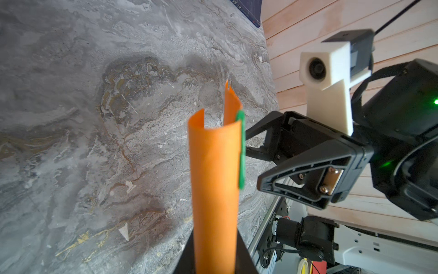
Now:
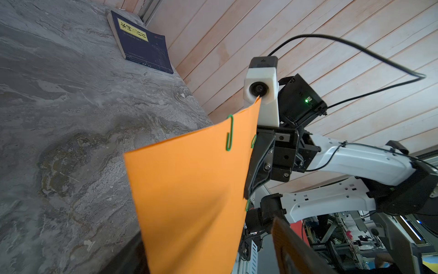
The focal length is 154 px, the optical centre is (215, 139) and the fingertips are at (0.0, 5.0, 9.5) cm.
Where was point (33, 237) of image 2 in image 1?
[81, 156]
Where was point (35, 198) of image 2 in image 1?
[92, 113]
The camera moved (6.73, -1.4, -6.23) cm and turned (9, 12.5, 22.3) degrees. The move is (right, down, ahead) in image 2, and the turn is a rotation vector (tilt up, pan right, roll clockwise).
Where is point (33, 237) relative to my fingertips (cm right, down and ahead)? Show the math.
Same point in image 1: (81, 156)
Lens distortion: small, but non-square pixels can throw off triangulation
Estimated depth ~ 17.6 cm
Right of the camera ~ -21.0 cm
Down from the camera ~ 10.5 cm
Offset = (right, down, depth) - fingertips = (-21.0, 10.5, 17.6) - (0.0, 5.0, 9.5) = (-21.0, 5.5, 8.1) cm
Between the fingers? no
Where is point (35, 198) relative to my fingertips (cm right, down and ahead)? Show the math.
Same point in image 1: (92, 113)
Lens distortion: small
Corrected for the turn = (92, 113) rotated by (-9, -12.5, -22.3) degrees = (27, 202)
Parallax in x = 27 - 35 = -8 px, too small to triangulate
Estimated depth ~ 19.0 cm
Right of the camera ~ -22.4 cm
Down from the camera ~ 6.8 cm
Offset = (right, down, depth) - fingertips = (-22.4, 6.8, 19.0) - (0.0, 5.0, 9.5) = (-22.4, 1.8, 9.5) cm
Between the fingers? no
